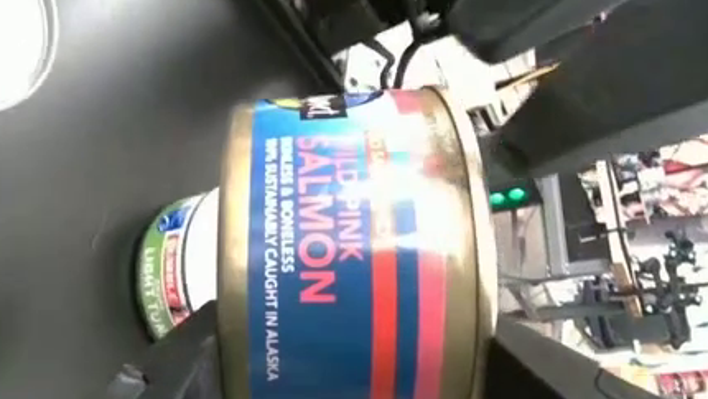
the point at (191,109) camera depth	28 centimeters
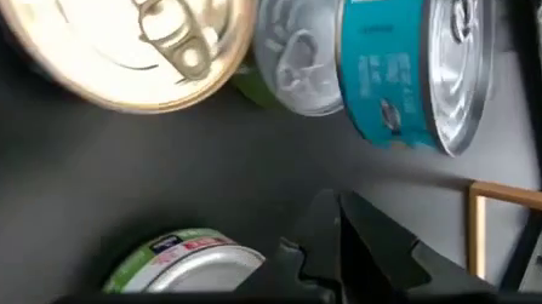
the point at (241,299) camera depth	4 centimeters
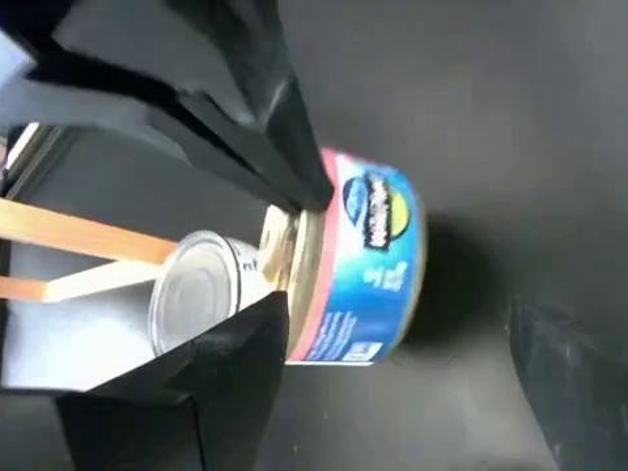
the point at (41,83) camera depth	9 centimeters
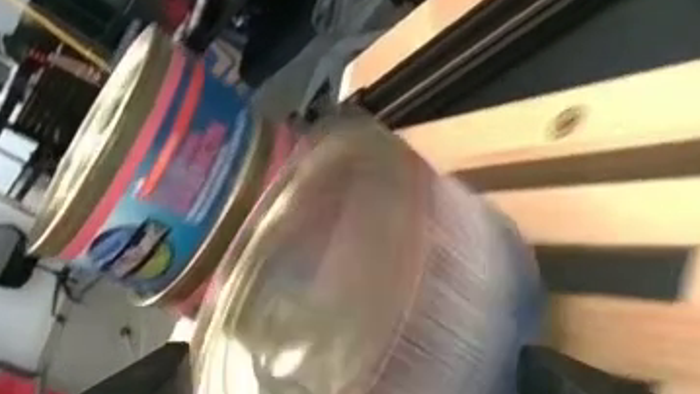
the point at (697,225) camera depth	12 centimeters
